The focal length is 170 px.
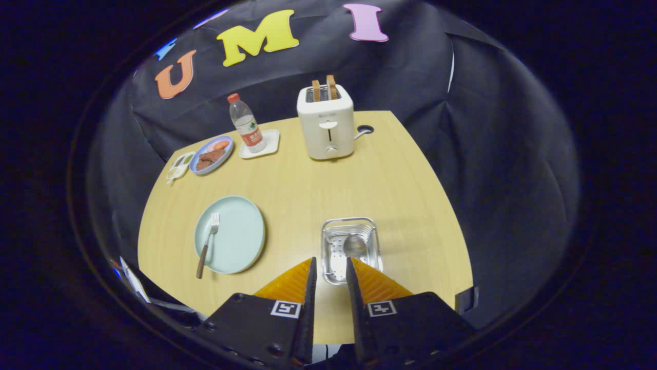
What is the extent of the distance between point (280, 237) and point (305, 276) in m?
0.232

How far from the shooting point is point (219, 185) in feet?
1.359

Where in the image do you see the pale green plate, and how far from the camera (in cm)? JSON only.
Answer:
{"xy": [237, 241], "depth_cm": 30.2}

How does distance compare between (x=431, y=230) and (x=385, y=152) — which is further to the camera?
(x=385, y=152)

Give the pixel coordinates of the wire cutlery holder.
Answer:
[351,248]

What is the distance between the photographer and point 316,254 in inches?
11.41

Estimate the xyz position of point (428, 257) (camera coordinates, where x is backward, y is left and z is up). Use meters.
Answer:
(-0.260, -0.189, -0.157)

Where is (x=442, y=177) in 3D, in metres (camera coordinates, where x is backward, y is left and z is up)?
(-0.811, -0.633, 0.074)

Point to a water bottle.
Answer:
[246,123]

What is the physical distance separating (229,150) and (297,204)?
1.188ft

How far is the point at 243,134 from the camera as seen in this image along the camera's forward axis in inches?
16.17

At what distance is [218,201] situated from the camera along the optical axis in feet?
1.116

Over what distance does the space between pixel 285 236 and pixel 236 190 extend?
0.213 m

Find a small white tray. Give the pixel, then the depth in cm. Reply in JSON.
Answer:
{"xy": [262, 145], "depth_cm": 48.3}

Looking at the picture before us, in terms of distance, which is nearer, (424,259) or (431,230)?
(424,259)

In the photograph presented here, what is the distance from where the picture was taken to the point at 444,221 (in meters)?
0.301

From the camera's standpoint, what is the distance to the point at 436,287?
214 mm

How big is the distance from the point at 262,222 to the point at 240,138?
18.24 inches

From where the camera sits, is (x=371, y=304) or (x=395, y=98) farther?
(x=395, y=98)

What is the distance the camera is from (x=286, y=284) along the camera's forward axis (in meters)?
0.090

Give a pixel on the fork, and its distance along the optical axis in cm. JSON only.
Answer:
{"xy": [207, 245], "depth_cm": 26.9}

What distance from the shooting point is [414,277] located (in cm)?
24.0

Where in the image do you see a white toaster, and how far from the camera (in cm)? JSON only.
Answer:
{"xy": [326, 126], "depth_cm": 32.4}
